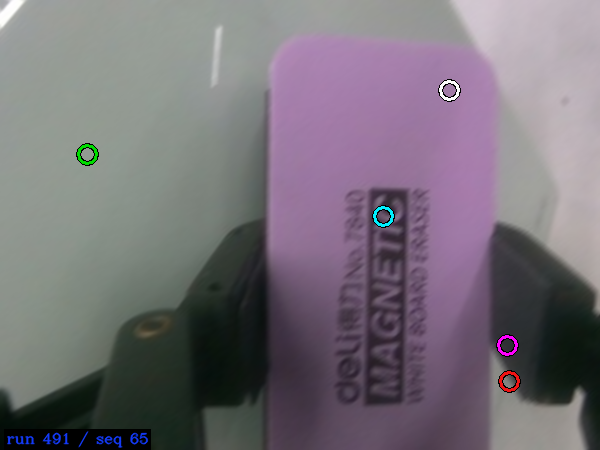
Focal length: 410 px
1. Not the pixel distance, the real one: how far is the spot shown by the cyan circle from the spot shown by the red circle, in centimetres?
16.4 cm
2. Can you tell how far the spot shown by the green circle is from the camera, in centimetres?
10.4 cm
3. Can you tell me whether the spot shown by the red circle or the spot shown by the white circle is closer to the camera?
the spot shown by the white circle
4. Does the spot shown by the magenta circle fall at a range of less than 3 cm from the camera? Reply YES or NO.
NO
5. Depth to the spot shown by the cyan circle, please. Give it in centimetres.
7.9 cm
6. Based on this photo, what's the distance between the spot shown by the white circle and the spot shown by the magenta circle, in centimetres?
5.2 cm
